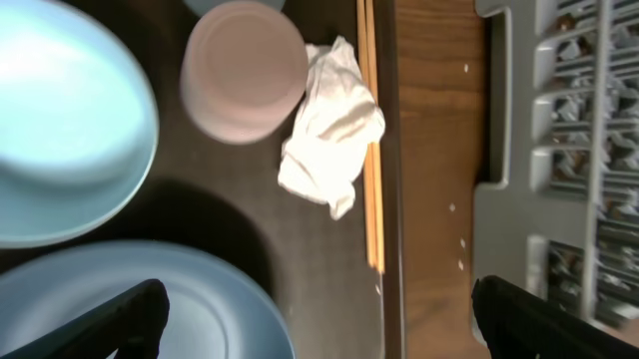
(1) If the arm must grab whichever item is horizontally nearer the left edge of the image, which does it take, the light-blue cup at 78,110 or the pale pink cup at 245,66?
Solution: the light-blue cup
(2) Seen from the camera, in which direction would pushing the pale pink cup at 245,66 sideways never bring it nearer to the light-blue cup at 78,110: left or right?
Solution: right
